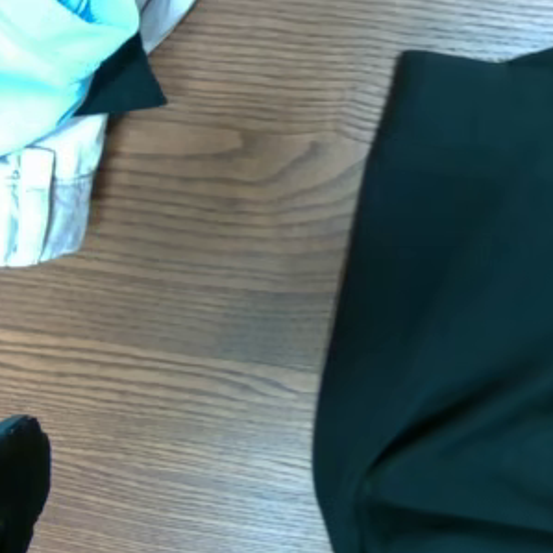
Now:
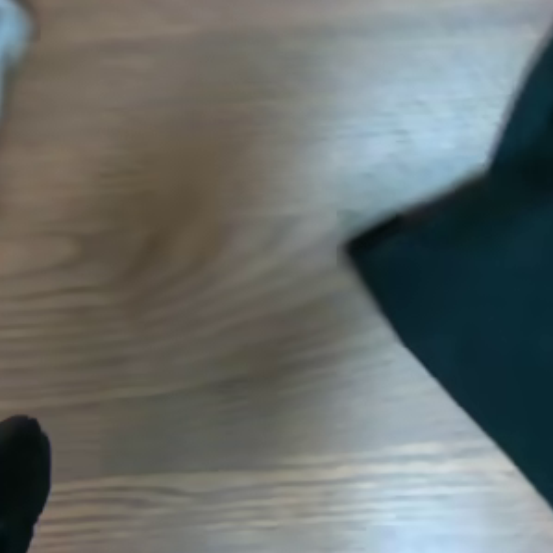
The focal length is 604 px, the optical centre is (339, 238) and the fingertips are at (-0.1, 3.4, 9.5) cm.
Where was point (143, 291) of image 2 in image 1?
[288, 193]
